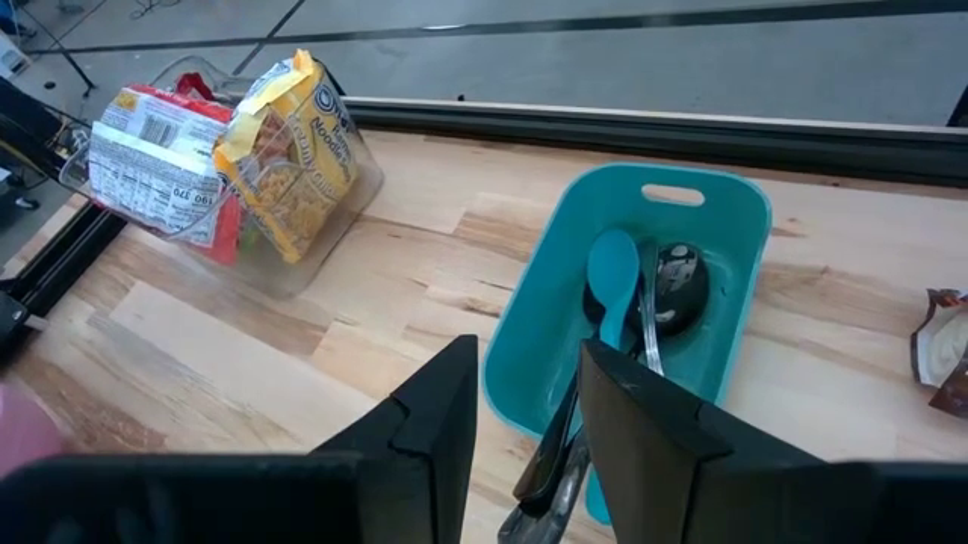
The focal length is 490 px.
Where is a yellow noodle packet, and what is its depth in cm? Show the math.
Location: (295, 144)
Opposite edges: (248, 89), (335, 207)
Size in the image = sqrt((335 - 248)**2 + (207 - 89)**2) = 147 px
Actual size ~ 10.6 cm
Depth = focal length * actual size / size in the image = 490 * 10.6 / 147 = 35.3 cm
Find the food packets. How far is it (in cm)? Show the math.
Location: (159, 159)
Opposite edges: (140, 225), (172, 92)
Size in the image = sqrt((172 - 140)**2 + (225 - 92)**2) = 137 px
Actual size ~ 10.3 cm
Depth = focal length * actual size / size in the image = 490 * 10.3 / 137 = 36.8 cm
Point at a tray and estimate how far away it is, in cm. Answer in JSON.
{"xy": [726, 212], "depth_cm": 25.8}
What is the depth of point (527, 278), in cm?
25.7
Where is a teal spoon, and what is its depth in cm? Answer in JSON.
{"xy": [614, 287], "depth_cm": 27.5}
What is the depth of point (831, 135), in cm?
28.8
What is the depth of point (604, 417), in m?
0.086
